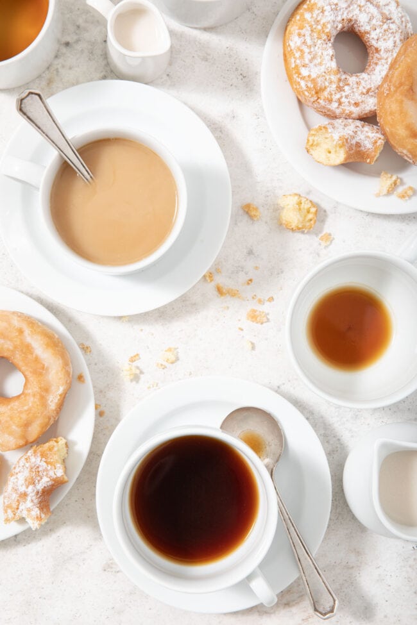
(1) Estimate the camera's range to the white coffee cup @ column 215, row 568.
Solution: 52.0 centimeters
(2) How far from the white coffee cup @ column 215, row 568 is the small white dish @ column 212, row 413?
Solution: 9.5 centimeters
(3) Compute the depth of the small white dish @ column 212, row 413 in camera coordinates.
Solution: 56.0 centimeters
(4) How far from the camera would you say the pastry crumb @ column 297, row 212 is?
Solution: 58.3 centimeters
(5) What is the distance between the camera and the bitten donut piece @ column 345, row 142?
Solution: 54.9 centimeters
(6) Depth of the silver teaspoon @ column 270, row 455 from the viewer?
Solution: 55.5 centimeters
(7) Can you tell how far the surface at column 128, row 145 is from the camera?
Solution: 53.5 centimeters
